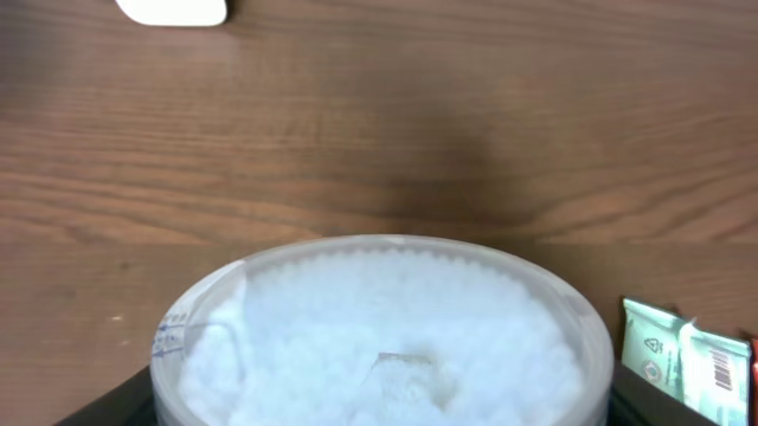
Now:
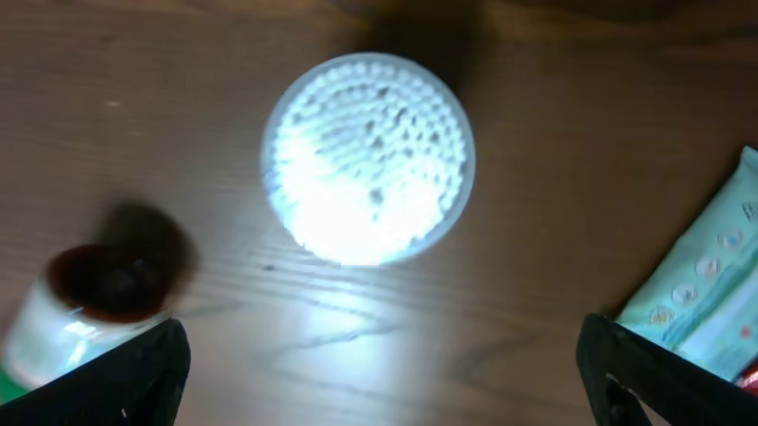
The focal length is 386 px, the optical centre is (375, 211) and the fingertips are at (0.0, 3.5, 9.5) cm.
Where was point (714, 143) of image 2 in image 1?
[602, 299]
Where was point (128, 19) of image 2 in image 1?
[145, 251]
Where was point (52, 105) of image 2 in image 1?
[58, 325]
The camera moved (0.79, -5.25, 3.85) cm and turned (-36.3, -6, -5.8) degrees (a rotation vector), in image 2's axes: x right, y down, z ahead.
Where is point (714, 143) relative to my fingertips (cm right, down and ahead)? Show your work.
Same point in image 1: (602, 299)
Lens distortion: small
With the camera's turn undone = (602, 299) rotated by (36.3, 6, 5.8) degrees = (674, 70)
Shift in y = 70 - 143 = -73 px
Pixels from centre = 70 - 211 = -141 px
Depth = (focal length · move down - pixels from centre · move ahead) / shift = (386 · (-5.25) - (-141) · 3.85) / (-73) = (-2026.5 - (-542.85)) / (-73) = -1483.65 / (-73) = 20.3 cm
Right of the camera ≈ 18.1 cm
Down from the camera ≈ -3.6 cm
Offset = (right, down, depth) - fingertips = (18.1, -3.6, 20.3) - (0.0, 3.5, 9.5) = (18.1, -7.1, 10.8) cm
Between the fingers? no
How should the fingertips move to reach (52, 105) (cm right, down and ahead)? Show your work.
Same point in image 1: (58, 325)
Lens distortion: small
With the camera's turn undone = (58, 325) rotated by (36.3, 6, 5.8) degrees = (112, 42)
Shift in y = 42 - 105 = -63 px
Pixels from centre = 42 - 211 = -169 px
Depth = (focal length · move down - pixels from centre · move ahead) / shift = (386 · (-5.25) - (-169) · 3.85) / (-63) = (-2026.5 - (-650.65)) / (-63) = -1375.85 / (-63) = 21.8 cm
Right of the camera ≈ -18.5 cm
Down from the camera ≈ -6.1 cm
Offset = (right, down, depth) - fingertips = (-18.5, -6.1, 21.8) - (0.0, 3.5, 9.5) = (-18.5, -9.6, 12.3) cm
Between the fingers? no
